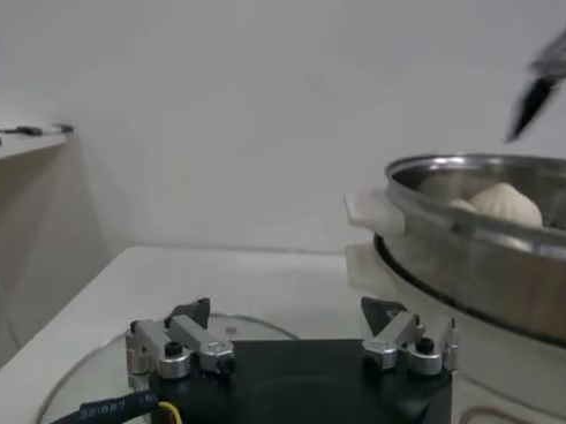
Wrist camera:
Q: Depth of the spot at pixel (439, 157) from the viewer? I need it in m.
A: about 0.46 metres
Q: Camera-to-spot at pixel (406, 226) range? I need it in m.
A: about 0.31 metres
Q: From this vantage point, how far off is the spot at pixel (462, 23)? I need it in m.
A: about 0.58 metres
